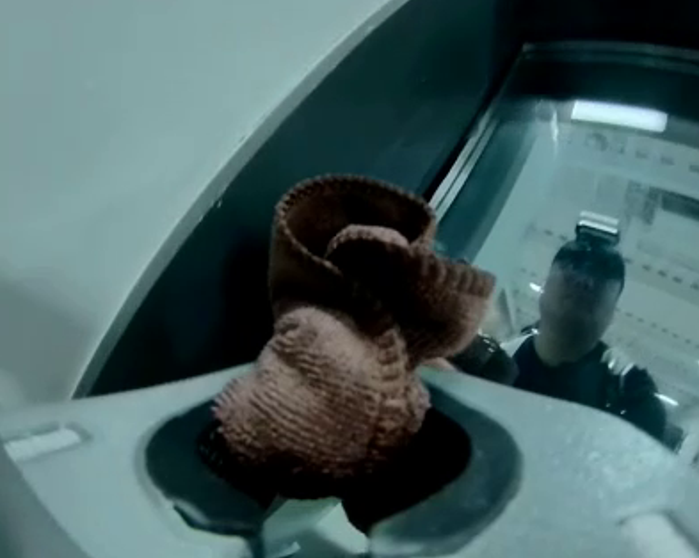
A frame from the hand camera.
the brown-pink knitted cloth at 340,345 distance to camera: 2.7 in
est. distance the spot at 249,4 to the brown-pink knitted cloth at 340,345: 6.2 in
depth at the spot at 557,23: 5.3 in
viewer distance to the spot at 278,114: 4.1 in
the spot at 205,125 camera range: 3.9 in
depth reading for the spot at 493,71: 6.3 in
